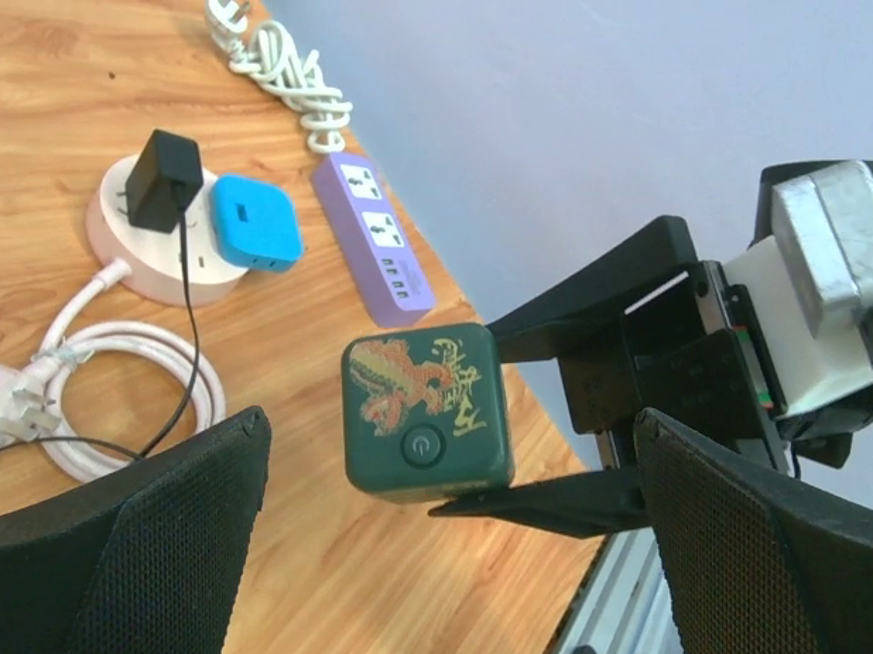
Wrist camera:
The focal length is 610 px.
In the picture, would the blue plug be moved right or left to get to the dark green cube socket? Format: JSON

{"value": "right"}

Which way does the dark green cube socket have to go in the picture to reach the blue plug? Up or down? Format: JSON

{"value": "up"}

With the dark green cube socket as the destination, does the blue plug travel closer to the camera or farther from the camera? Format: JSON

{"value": "closer"}

